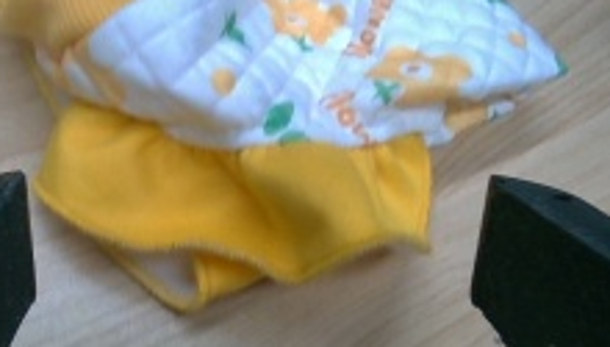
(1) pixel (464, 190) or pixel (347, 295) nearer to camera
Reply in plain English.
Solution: Pixel (347, 295) is closer to the camera.
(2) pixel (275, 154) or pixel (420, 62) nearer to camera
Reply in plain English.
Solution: Pixel (275, 154) is closer to the camera.
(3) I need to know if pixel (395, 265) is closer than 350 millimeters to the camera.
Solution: yes
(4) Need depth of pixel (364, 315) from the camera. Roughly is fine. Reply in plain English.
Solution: It's about 162 millimeters away.
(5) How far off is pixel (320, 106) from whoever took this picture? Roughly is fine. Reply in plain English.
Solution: Depth: 164 millimeters.
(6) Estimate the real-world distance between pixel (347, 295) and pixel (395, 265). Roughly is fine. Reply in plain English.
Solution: Looks like 17 millimeters.
